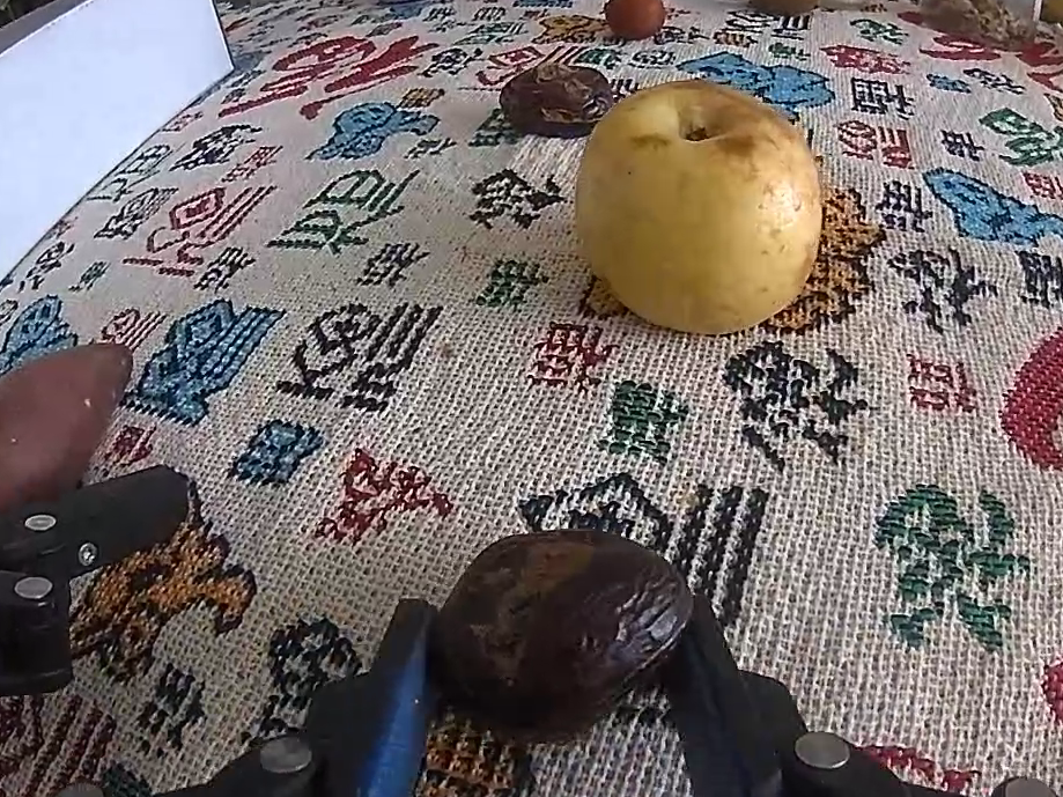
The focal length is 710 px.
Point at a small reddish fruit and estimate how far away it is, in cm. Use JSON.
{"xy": [634, 14], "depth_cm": 32.3}
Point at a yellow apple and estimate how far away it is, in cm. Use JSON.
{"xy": [701, 208], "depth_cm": 14.7}
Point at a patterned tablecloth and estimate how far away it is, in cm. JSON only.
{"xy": [944, 451], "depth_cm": 14.7}
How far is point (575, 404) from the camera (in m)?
0.168
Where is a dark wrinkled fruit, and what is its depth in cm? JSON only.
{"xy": [562, 625], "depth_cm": 10.1}
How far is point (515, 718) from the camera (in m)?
0.101
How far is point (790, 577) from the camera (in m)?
0.132
